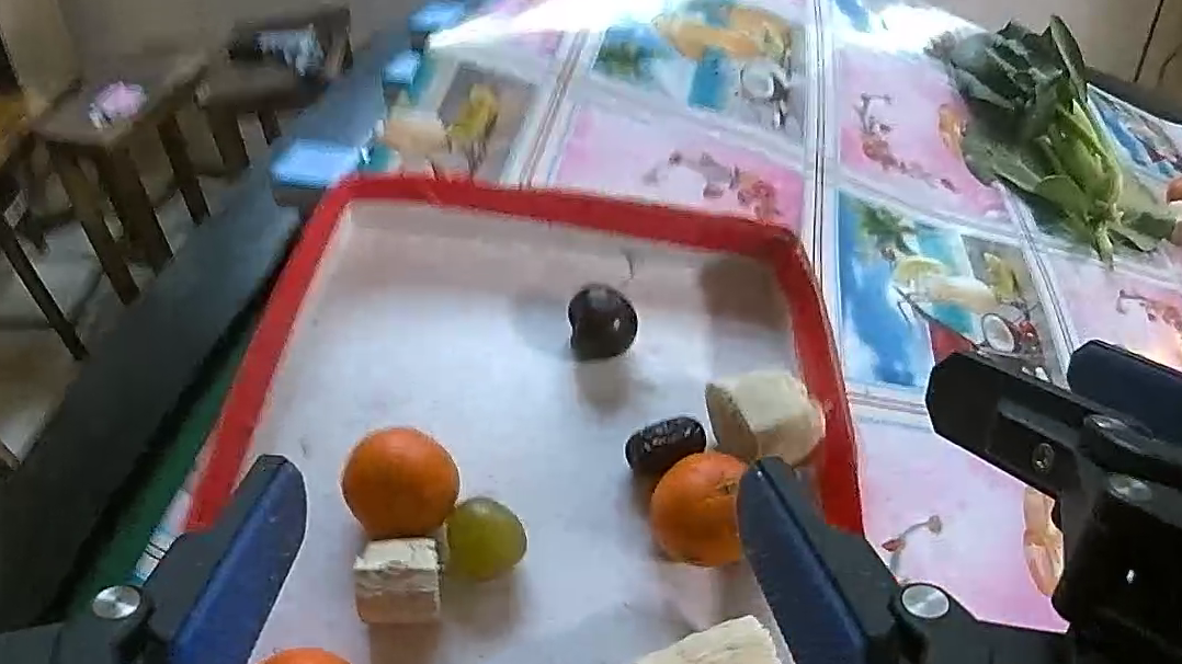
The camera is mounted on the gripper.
(1) need distance the plum located at (x=603, y=321) to the red-rimmed tray located at (x=563, y=206)
Solution: 5.8 centimeters
(2) To grasp the plum, what opening width is needed?
Solution: 2.5 centimeters
(3) please estimate depth for the red-rimmed tray
Solution: 26.7 centimeters
(4) At what distance from the camera does the grape appear?
Solution: 18.0 centimeters
